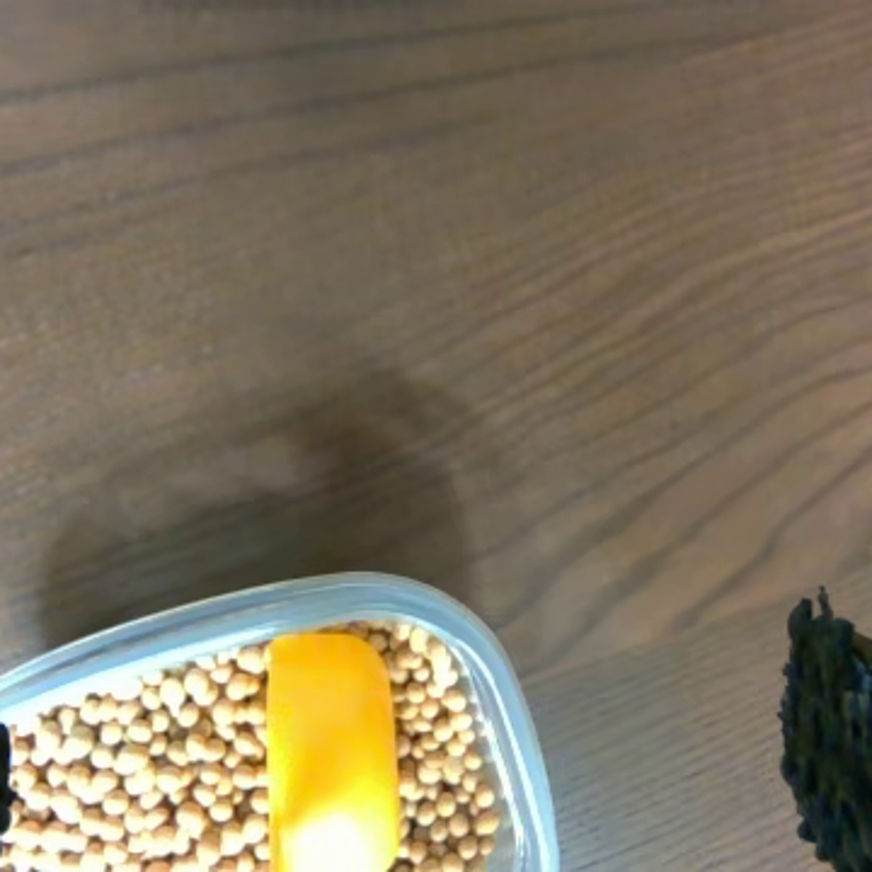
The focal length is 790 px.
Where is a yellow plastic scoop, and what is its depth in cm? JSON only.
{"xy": [330, 686], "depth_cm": 19.6}
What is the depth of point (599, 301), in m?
0.282
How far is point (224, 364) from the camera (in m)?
0.270
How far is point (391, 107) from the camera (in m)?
0.273
